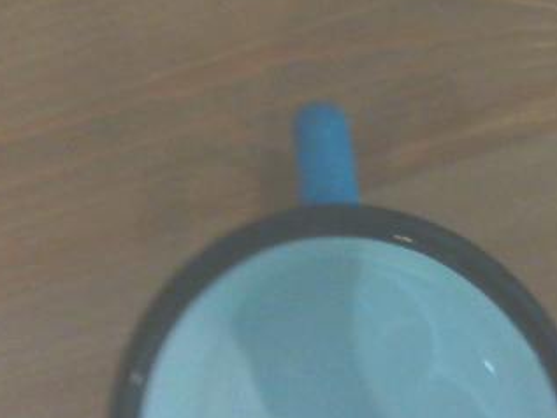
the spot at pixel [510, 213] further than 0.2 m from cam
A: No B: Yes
B
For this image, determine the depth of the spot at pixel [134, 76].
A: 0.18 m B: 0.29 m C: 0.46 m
B
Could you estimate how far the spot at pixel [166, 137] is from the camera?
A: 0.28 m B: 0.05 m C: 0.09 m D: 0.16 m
A
